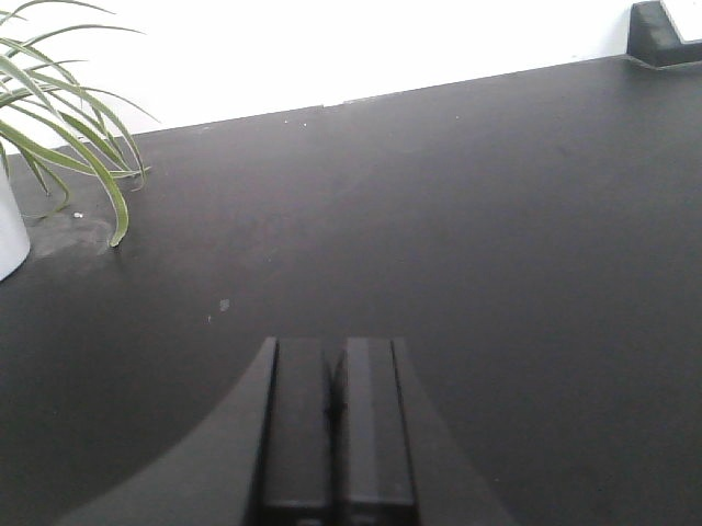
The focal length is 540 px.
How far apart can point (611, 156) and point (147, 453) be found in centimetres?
46.0

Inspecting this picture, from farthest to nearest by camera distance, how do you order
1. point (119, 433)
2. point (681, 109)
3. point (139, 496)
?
point (681, 109), point (119, 433), point (139, 496)

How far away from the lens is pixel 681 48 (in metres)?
0.672

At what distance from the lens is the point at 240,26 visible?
2.540 feet

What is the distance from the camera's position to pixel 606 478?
233 mm

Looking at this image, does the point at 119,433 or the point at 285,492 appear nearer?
the point at 285,492

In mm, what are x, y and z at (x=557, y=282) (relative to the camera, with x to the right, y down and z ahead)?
(145, 29, 360)

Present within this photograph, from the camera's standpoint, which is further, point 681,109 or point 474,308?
point 681,109

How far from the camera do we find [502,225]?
43.5 centimetres

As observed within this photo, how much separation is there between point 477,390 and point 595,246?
16.7cm

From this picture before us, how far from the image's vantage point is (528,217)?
1.439 feet

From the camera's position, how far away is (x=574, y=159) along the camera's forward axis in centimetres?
51.7

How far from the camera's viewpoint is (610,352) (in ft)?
0.979

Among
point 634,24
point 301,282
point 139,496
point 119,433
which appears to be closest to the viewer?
point 139,496

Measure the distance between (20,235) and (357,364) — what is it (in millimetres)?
529

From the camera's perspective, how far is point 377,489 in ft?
0.244

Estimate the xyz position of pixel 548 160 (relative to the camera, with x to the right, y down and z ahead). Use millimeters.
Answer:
(203, -75, 524)

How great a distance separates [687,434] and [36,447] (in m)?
0.333

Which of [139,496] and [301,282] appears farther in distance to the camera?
[301,282]

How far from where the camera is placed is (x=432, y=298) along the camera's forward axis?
367 millimetres

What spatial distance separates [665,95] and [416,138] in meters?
0.285

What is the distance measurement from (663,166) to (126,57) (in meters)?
0.687

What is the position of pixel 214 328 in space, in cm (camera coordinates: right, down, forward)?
(-8.7, 6.3, 37.9)
